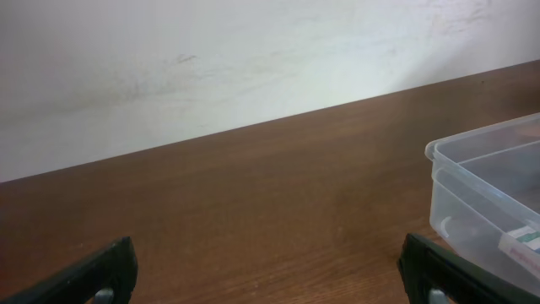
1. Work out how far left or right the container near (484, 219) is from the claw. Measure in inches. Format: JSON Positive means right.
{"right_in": 7.1}
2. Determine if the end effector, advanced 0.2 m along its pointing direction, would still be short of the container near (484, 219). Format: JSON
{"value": false}
